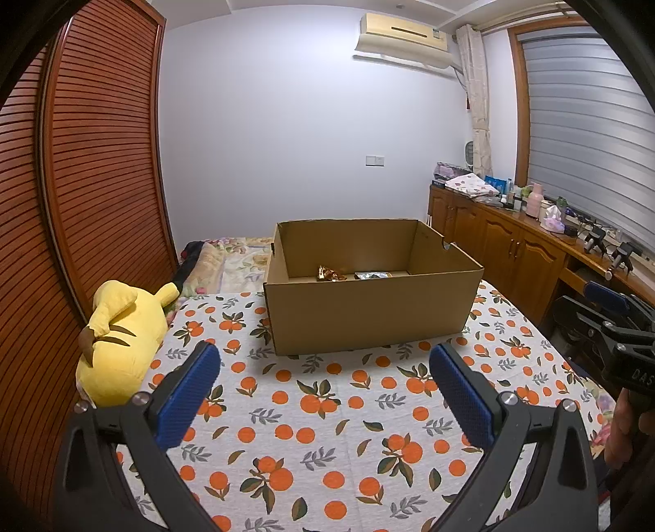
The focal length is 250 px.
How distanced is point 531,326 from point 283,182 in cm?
202.0

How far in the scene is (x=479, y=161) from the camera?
1.71 m

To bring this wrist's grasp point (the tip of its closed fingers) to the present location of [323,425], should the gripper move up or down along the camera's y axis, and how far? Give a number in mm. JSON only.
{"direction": "down", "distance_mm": 137}

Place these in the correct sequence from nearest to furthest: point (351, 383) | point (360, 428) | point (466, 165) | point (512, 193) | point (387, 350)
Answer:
point (360, 428) → point (351, 383) → point (387, 350) → point (512, 193) → point (466, 165)

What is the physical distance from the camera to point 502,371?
0.29 meters

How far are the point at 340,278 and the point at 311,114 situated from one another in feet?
5.98

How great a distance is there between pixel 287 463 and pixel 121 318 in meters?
0.54

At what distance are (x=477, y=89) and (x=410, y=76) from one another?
62.5 centimetres

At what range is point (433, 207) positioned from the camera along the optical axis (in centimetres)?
220.6

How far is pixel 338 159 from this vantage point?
2.00 meters

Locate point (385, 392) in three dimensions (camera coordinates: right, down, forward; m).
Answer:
(0.074, 0.151, 0.283)

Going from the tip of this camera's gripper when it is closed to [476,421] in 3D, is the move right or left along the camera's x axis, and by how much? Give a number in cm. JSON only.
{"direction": "right", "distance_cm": 4.9}

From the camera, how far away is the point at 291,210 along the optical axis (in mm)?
2149

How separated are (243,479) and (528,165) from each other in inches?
91.31

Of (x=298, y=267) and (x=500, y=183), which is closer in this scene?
(x=298, y=267)

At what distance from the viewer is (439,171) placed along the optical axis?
2.06 metres

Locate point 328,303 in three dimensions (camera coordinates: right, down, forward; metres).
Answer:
(0.003, 0.038, 0.300)

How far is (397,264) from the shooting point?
1.816ft

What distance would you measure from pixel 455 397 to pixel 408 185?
2389mm

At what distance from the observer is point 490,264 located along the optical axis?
151.5cm

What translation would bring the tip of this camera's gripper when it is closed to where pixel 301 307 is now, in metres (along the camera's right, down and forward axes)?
(-0.029, 0.008, 0.169)

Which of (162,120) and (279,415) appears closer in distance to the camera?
(279,415)

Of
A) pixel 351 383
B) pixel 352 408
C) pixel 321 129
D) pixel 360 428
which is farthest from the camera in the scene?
pixel 321 129

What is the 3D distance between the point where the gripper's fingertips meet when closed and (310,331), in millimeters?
196

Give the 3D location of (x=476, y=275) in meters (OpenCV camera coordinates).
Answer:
(0.214, 0.005, 0.313)

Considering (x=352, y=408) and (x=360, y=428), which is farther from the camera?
(x=352, y=408)

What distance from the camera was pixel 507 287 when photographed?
1359 millimetres
